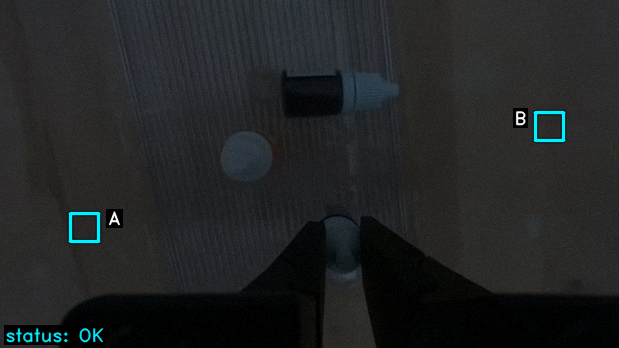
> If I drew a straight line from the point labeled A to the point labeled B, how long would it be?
Roughly 229 mm.
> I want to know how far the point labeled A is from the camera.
Roughly 143 mm.
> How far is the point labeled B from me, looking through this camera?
Roughly 155 mm.
